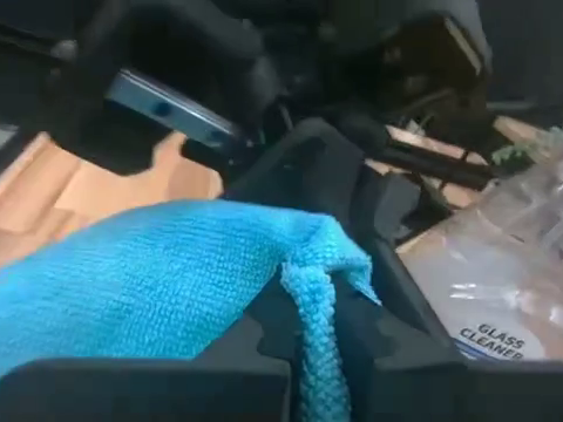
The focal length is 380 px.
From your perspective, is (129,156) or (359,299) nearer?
(359,299)

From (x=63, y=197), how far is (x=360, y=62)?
295 millimetres

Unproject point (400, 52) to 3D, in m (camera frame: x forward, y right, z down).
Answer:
(0.141, 0.043, -0.058)

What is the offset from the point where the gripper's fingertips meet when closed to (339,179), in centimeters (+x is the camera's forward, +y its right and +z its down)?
(2.0, 1.5, -3.0)

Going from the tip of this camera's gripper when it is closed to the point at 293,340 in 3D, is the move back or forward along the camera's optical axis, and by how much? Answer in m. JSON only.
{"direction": "back", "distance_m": 0.046}

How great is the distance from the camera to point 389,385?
2.02 inches

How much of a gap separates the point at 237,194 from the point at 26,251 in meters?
0.230

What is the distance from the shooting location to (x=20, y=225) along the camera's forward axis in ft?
0.951

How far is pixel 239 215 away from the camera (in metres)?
0.107

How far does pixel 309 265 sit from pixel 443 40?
3.93 inches

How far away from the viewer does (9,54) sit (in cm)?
47.8

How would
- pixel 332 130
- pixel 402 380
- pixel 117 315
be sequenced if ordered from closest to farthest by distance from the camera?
pixel 402 380 < pixel 117 315 < pixel 332 130

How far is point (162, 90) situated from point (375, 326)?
85mm

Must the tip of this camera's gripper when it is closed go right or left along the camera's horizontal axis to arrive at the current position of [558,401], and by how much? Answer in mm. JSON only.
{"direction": "right", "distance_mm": 21}

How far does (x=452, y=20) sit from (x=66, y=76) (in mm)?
123

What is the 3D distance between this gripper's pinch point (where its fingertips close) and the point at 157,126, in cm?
7.0

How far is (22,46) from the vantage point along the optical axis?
1.573ft

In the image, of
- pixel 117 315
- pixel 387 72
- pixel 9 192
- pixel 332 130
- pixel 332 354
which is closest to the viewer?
pixel 332 354

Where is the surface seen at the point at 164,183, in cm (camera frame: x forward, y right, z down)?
(39.8, -12.4, -2.9)

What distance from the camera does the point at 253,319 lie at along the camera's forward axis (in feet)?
0.231

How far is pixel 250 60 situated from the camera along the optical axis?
108 millimetres

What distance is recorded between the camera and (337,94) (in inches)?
5.85

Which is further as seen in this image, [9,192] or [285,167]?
[9,192]

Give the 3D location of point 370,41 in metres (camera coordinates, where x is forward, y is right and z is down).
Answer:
(0.138, 0.032, -0.061)

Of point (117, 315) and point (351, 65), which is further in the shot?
point (351, 65)

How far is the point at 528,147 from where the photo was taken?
1.472 feet
